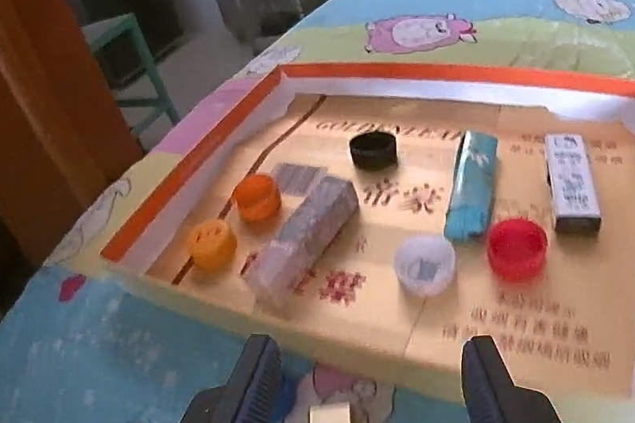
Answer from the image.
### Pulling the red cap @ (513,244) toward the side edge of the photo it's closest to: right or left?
Right

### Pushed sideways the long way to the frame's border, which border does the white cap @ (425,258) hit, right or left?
Left

